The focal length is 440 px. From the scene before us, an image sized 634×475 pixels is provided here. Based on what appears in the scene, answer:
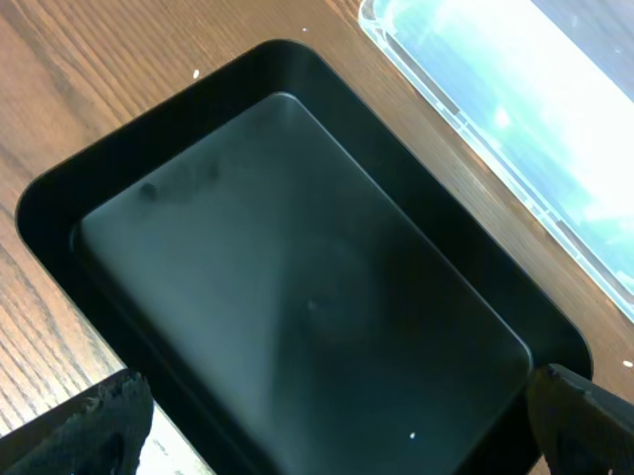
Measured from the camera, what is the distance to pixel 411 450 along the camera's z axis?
0.24 metres

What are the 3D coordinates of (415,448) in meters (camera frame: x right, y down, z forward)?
(0.055, 0.118, 0.241)

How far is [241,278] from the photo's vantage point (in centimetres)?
25.5

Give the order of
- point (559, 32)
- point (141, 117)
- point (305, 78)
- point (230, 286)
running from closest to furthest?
point (141, 117)
point (230, 286)
point (305, 78)
point (559, 32)

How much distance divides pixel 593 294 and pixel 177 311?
269 millimetres

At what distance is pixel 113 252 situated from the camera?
248mm

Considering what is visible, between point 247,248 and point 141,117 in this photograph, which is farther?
point 247,248

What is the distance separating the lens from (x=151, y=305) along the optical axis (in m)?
0.24

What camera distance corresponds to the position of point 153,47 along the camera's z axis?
11.45 inches

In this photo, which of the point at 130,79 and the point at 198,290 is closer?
the point at 198,290

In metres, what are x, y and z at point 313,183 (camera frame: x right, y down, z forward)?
(-0.002, -0.035, 0.278)

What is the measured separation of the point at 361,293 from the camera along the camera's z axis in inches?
10.33

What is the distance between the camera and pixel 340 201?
0.28 meters

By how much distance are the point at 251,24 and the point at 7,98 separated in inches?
6.30

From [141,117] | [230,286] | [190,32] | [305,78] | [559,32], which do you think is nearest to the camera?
[141,117]

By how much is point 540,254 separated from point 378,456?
0.559 ft

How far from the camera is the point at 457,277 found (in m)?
0.27

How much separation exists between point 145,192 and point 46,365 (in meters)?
0.10

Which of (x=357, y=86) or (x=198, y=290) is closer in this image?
(x=198, y=290)

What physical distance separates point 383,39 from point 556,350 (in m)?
0.24

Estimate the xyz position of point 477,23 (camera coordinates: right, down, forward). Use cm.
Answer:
(12.6, -16.9, 33.6)

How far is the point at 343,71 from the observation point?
1.014ft

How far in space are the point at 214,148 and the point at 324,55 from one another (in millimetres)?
108
